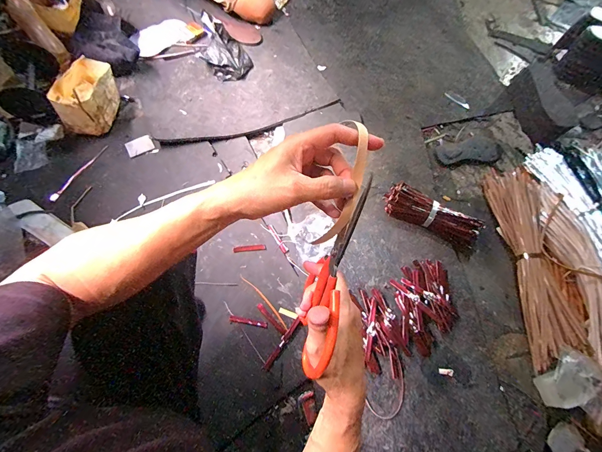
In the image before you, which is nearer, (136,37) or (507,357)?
(507,357)

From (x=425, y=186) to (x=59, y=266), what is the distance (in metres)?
0.866

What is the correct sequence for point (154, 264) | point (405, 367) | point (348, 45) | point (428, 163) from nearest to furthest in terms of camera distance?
point (154, 264)
point (405, 367)
point (428, 163)
point (348, 45)

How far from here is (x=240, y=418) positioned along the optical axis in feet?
2.110

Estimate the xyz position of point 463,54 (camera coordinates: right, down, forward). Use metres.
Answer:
(0.618, -0.654, 1.141)

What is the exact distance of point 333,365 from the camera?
0.310 m

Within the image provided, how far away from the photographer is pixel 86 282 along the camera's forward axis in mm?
307

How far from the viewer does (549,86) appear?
1.101 meters

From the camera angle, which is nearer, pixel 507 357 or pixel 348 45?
pixel 507 357

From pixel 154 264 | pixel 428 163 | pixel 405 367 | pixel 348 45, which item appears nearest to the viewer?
pixel 154 264

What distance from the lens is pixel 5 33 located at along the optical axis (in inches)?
36.14

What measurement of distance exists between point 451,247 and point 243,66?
0.889m

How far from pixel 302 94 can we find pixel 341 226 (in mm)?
806

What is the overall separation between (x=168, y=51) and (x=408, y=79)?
83.5cm

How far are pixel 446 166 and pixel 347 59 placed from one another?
1.701 feet

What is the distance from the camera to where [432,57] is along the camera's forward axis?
1116 mm

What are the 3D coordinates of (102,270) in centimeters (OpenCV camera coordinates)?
(-20.3, 4.6, 30.6)

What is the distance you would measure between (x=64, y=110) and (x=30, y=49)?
283mm

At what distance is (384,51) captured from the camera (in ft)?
3.605

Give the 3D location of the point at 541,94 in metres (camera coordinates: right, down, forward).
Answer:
(0.870, -0.477, 1.085)

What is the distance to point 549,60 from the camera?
115.4cm

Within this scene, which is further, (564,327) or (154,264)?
(564,327)

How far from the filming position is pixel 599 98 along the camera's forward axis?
3.425ft
